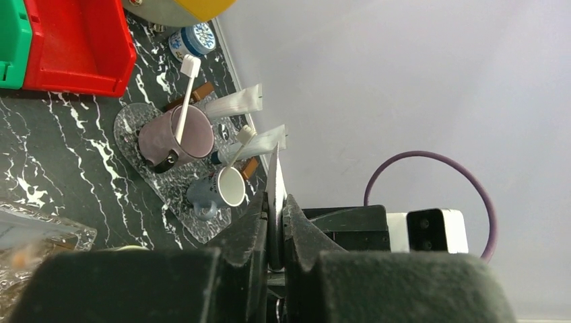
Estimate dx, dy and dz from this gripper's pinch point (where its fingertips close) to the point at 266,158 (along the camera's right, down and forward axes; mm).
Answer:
(-36, -34, 651)

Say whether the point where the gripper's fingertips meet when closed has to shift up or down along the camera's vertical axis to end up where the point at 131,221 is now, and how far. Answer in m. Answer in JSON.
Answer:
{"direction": "down", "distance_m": 0.066}

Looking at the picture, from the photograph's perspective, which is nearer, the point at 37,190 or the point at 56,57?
the point at 37,190

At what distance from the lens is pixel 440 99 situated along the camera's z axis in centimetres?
63.2

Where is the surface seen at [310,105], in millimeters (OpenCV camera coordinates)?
(77, -151, 754)

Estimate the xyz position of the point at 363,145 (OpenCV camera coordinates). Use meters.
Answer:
(0.207, -0.048, 0.721)

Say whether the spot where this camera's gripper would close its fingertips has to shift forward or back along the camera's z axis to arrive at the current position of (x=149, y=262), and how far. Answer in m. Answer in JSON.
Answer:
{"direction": "back", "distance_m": 0.117}

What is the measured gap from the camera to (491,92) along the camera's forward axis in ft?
1.925

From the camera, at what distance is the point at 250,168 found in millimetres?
581

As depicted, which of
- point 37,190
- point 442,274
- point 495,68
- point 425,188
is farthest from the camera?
point 425,188

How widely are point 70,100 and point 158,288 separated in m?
0.458

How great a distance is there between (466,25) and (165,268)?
73.8 cm

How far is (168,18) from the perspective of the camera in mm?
508

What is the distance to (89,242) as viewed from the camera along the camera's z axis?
270mm

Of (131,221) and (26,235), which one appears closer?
(26,235)

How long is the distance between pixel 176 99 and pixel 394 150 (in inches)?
19.70

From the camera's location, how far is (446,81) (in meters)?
0.619

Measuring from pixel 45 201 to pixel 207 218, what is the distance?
0.689 feet

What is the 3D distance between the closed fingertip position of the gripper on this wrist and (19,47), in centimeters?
33.3

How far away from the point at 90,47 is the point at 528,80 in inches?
30.34

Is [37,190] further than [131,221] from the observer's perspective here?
No

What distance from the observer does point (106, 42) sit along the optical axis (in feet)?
1.346

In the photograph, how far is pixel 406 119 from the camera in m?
0.669

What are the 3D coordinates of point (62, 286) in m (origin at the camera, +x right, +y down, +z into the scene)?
(-0.023, 0.013, 0.031)

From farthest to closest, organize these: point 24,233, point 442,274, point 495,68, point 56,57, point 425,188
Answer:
point 425,188
point 495,68
point 56,57
point 24,233
point 442,274

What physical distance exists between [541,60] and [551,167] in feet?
0.681

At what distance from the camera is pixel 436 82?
2.059ft
